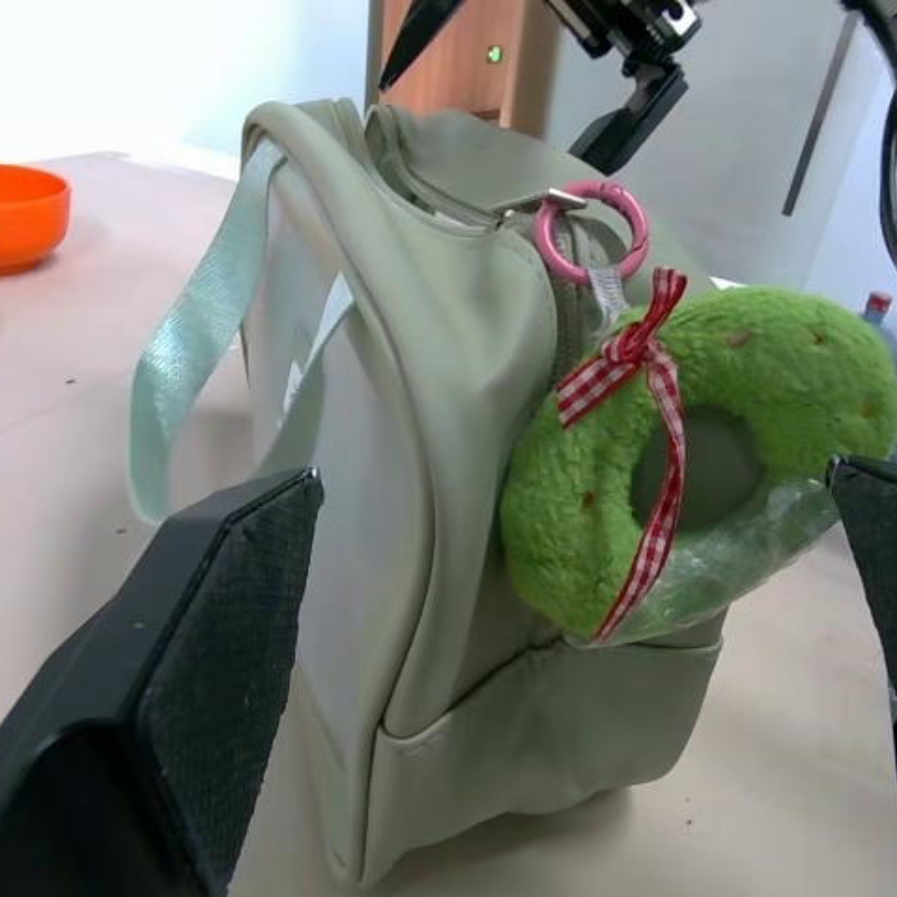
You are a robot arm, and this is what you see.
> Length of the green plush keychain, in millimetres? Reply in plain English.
Estimated 76 mm.
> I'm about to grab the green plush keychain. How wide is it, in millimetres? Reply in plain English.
Somewhere near 53 mm.
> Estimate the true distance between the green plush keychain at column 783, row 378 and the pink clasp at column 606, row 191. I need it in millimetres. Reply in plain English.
Roughly 61 mm in a straight line.
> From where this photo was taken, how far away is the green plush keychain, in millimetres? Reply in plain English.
Depth: 127 mm.
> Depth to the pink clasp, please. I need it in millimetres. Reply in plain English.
Somewhere near 160 mm.
